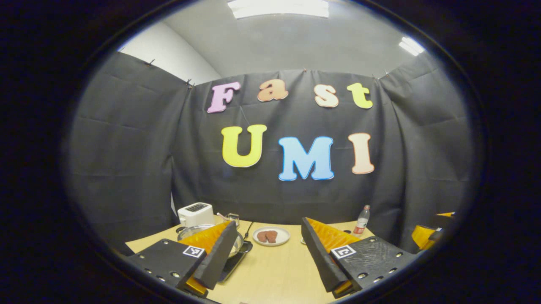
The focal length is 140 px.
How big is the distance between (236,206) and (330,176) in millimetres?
707

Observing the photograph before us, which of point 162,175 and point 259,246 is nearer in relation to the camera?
point 259,246

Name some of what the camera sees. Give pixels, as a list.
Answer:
- pot (192, 230)
- cooktop (231, 265)

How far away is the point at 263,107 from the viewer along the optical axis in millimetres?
973

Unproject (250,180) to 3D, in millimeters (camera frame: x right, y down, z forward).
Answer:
(-135, 193, 920)

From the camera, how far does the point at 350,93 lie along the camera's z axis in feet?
2.857

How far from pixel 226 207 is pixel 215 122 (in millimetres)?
777

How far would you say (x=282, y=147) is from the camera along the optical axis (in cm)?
91.1

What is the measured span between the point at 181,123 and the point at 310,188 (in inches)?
51.93

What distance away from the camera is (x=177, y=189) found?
3.293 feet

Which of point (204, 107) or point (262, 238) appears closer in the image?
point (262, 238)

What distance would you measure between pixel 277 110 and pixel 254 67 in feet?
6.479

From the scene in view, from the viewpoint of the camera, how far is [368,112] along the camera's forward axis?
0.825 m

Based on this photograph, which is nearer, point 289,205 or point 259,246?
point 259,246

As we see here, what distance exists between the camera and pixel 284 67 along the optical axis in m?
2.020

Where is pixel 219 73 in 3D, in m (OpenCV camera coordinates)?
(-1.078, -2.024, 2.273)

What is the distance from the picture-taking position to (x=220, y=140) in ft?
3.276

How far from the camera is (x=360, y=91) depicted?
0.845 meters
